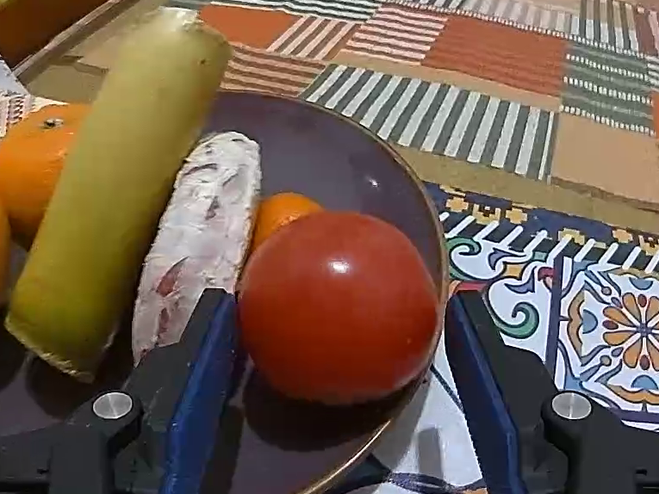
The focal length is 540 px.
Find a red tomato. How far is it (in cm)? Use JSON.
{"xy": [335, 294], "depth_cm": 11.3}
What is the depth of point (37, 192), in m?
0.16
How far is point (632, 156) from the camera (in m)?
0.52
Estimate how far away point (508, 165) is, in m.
0.52
